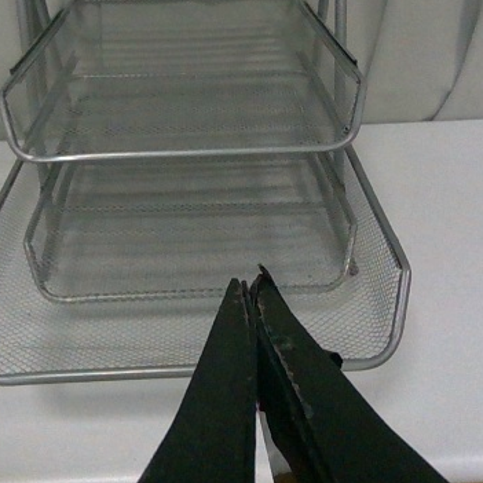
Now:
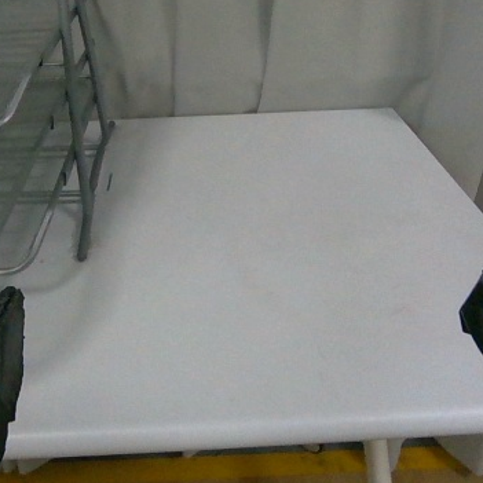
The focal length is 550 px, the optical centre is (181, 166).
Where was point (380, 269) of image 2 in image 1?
hidden
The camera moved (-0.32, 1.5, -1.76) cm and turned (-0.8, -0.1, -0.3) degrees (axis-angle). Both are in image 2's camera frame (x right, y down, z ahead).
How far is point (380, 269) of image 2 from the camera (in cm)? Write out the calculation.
In image 1: hidden, so can't triangulate
Depth by eye ≈ 49.0 cm
